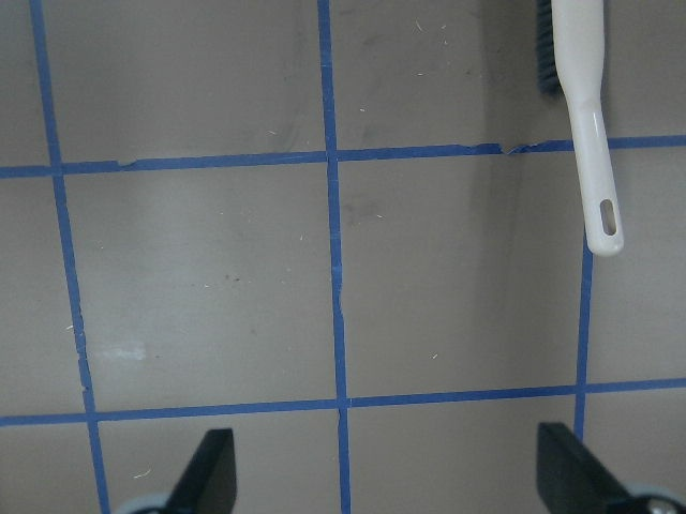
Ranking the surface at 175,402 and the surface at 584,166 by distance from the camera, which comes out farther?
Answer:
surface at 175,402
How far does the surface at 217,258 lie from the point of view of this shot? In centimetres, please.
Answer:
45.9
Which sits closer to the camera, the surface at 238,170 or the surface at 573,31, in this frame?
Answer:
surface at 573,31
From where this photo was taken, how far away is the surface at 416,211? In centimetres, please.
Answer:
45.6
